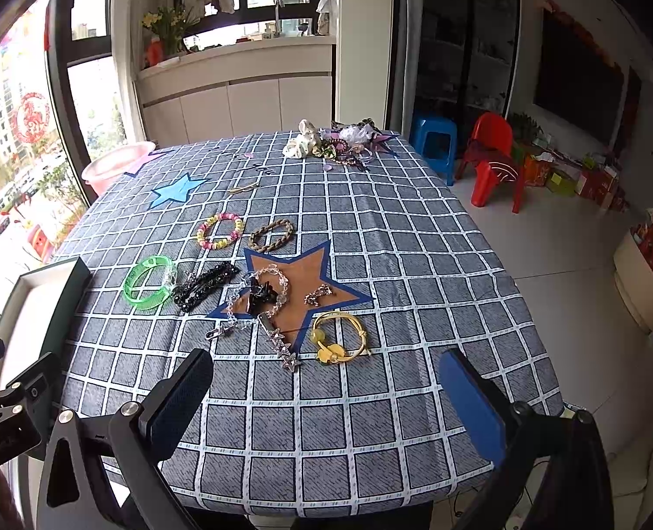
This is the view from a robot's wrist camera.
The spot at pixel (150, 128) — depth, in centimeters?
Roughly 118.2 cm
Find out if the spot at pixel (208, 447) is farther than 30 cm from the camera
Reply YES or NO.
NO
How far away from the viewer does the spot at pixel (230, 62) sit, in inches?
Roughly 40.9 in
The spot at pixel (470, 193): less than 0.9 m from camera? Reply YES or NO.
NO
